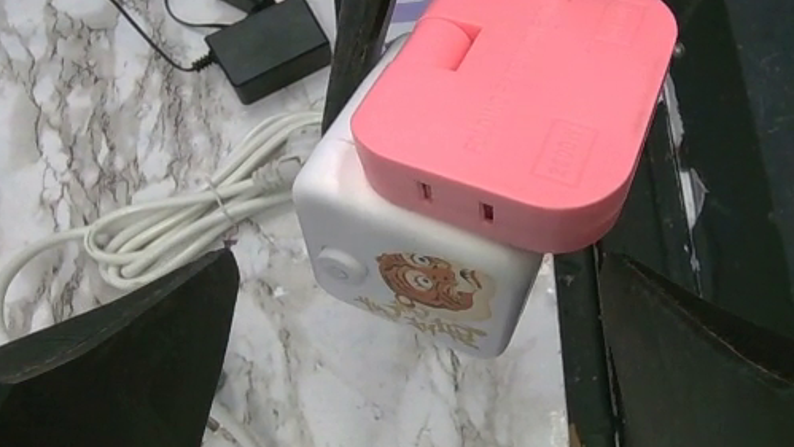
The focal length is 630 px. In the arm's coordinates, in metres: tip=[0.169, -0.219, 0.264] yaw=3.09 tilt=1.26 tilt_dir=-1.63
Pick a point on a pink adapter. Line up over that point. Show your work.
Pink adapter: at (502, 126)
Where the gripper would land: (417, 267)
Gap right in the picture ~ 0.016 m
Gap up in the picture ~ 0.016 m
Picture right, in the arm's axes = (cos(yaw), sin(yaw)) = (cos(3.09), sin(3.09)) = (-0.999, 0.052)
Picture up, in the arm's axes = (-sin(yaw), cos(yaw)) = (-0.052, -0.999)
Move = gap right * picture right + gap up * picture up = 0.016 * (-0.999, 0.052) + 0.016 * (-0.052, -0.999) = (-0.017, -0.015) m
Goal = tip + move = (0.169, -0.219) + (-0.017, -0.015) = (0.152, -0.234) m
Length of the move = sqrt((-0.017)**2 + (-0.015)**2) = 0.023 m
Lined up already (within 0.02 m)? 0.023 >= 0.02, so no
